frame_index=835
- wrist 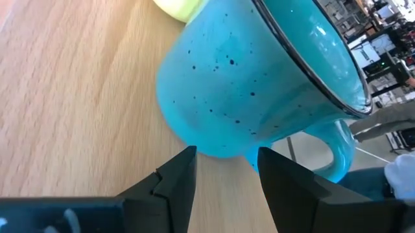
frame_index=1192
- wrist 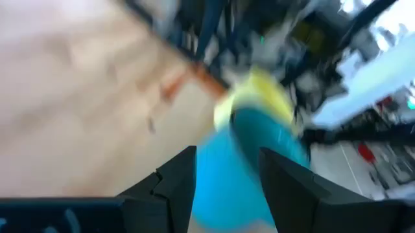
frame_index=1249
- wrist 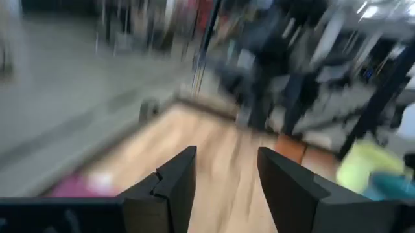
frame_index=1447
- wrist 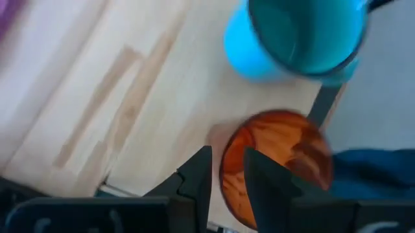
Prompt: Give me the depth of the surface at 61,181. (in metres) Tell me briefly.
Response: The depth is 0.378 m.

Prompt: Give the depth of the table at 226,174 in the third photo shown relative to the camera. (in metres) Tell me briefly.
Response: I'd estimate 0.639 m.

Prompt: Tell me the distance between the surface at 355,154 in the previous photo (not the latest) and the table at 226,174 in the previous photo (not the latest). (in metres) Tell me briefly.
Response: Roughly 0.339 m.

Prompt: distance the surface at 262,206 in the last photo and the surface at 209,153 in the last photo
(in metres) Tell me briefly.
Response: Straight line: 0.033 m.

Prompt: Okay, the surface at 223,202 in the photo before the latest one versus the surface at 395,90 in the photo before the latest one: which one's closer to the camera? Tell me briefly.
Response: The surface at 223,202 in the photo before the latest one.

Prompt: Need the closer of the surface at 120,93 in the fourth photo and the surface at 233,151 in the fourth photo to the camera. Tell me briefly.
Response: The surface at 233,151 in the fourth photo is in front.

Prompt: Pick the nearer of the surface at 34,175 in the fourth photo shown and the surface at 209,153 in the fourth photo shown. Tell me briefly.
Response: Looks like the surface at 209,153 in the fourth photo shown.

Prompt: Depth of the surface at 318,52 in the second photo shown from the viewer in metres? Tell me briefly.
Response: Maybe 0.575 m.

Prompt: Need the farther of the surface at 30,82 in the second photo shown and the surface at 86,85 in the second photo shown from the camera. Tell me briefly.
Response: the surface at 86,85 in the second photo shown

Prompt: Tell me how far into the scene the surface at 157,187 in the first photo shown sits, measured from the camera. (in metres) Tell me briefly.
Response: Close to 0.064 m.

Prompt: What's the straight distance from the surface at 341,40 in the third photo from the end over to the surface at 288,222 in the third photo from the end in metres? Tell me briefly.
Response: Close to 0.595 m.

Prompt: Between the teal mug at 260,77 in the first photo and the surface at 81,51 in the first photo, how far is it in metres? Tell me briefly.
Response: Best guess: 0.111 m.

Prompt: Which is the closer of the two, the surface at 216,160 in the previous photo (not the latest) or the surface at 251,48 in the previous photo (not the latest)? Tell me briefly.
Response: Going with the surface at 251,48 in the previous photo (not the latest).

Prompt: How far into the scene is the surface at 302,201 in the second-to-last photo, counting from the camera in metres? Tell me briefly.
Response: It's 0.065 m away.

